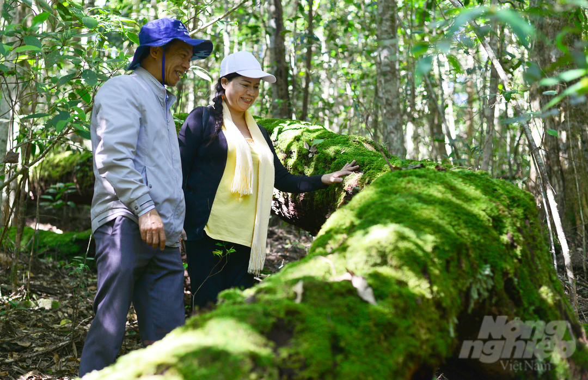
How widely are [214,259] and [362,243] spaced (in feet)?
5.92

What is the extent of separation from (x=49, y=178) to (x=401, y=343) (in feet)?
22.8

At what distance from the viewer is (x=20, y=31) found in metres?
3.16

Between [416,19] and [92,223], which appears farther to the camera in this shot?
[416,19]

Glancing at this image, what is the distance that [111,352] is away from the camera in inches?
87.9

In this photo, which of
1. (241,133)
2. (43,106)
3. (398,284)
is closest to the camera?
(398,284)

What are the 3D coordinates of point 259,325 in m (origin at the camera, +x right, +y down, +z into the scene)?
(-0.10, 0.41, 1.22)

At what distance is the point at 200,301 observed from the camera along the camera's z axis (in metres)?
3.07

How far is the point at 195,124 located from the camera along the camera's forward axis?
10.1ft

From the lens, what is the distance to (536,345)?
1.72 meters

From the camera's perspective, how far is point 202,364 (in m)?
1.06

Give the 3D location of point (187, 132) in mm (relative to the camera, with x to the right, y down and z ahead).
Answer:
(-810, -439, 3068)

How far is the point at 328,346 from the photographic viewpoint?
119cm

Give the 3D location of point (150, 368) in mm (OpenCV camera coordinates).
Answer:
(-386, 479, 1085)

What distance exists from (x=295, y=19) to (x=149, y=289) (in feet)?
19.6

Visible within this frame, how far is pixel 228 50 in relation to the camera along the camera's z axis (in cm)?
1336

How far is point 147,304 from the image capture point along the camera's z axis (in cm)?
246

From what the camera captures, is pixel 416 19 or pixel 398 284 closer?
pixel 398 284

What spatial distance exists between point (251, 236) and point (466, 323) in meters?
1.77

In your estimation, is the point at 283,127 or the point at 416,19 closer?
the point at 283,127

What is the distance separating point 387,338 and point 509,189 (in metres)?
1.29

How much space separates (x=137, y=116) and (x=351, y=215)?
1.37m

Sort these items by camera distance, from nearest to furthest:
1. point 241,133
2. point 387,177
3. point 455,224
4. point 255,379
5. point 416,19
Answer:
1. point 255,379
2. point 455,224
3. point 387,177
4. point 241,133
5. point 416,19
